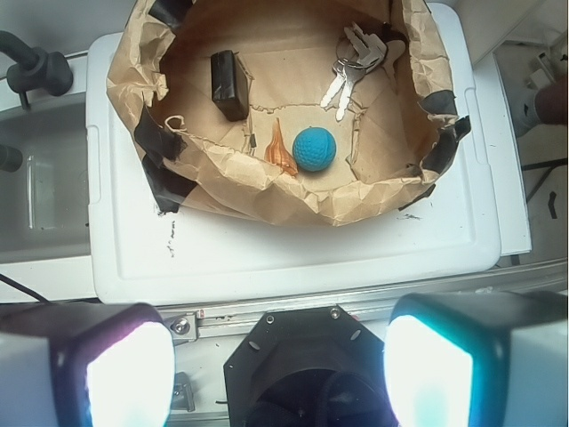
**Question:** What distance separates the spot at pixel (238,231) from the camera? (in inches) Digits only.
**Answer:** 11.5

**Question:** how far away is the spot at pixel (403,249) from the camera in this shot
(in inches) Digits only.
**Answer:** 11.4

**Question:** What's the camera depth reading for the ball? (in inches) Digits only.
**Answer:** 10.6

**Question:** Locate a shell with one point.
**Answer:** (280,149)

